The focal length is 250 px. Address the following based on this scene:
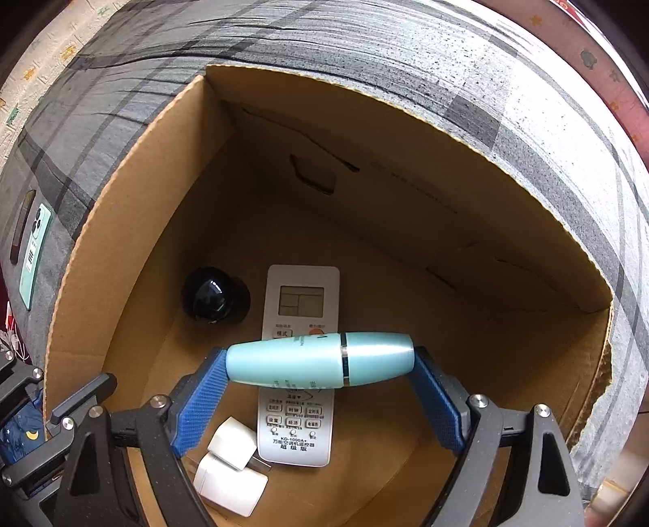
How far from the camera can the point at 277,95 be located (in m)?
0.08

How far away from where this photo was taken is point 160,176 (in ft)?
0.29

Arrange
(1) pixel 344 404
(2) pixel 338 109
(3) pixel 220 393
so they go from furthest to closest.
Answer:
1. (1) pixel 344 404
2. (3) pixel 220 393
3. (2) pixel 338 109

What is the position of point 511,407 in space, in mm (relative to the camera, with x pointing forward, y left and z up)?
(90, -101, -67)

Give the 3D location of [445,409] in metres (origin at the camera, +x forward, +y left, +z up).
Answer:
(0.070, -0.043, -0.044)

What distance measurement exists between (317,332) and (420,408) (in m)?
0.10

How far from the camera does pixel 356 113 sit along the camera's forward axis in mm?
73

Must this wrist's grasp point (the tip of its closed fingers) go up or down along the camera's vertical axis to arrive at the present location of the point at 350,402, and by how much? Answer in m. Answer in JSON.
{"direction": "down", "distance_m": 0.048}

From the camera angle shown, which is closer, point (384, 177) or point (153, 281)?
point (384, 177)

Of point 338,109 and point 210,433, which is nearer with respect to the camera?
point 338,109

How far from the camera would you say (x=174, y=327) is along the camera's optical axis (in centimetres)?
16.9

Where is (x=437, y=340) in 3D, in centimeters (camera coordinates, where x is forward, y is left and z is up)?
(16.0, -8.3, -4.2)

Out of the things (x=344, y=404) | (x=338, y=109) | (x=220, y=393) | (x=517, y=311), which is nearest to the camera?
(x=338, y=109)

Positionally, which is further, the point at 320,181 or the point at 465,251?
the point at 320,181

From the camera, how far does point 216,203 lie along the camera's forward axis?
0.483ft

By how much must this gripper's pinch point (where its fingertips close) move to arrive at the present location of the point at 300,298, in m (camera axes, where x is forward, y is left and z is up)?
(0.027, 0.013, 0.026)

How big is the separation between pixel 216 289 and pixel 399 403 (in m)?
0.14

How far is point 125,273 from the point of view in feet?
0.31

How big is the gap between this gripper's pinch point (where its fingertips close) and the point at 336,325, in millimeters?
25

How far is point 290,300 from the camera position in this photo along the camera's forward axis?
15.6cm

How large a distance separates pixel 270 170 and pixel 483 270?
0.460ft

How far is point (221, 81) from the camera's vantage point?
0.259 feet

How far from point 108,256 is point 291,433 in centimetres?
14.1

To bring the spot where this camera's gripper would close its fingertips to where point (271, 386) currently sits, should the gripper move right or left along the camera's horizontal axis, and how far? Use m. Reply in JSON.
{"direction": "left", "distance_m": 0.023}

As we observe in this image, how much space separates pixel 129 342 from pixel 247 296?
0.09 meters

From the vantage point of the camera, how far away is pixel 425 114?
178 millimetres

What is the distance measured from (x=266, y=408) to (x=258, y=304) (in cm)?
7.1
